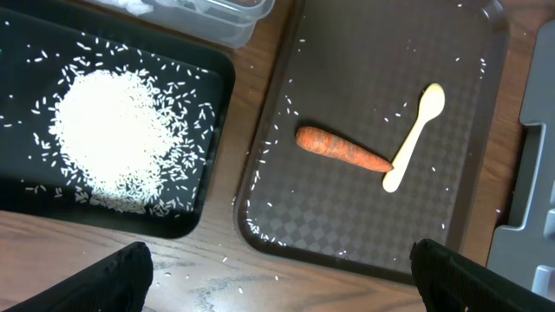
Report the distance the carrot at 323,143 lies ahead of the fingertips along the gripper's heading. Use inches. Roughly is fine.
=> 8 in.
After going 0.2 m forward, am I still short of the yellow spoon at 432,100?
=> yes
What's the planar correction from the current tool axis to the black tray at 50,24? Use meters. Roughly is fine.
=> Move 0.23 m to the left and 0.07 m up.
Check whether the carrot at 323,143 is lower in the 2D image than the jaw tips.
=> No.
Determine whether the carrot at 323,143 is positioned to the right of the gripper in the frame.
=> yes
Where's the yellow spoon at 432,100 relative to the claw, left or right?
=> My answer: right.
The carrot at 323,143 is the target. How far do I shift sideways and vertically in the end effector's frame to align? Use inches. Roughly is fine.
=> The in-plane displacement from the gripper axis to the carrot at 323,143 amounts to 2 in to the right and 2 in down.
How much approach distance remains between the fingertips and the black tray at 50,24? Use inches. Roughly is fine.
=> Around 9 in to go.
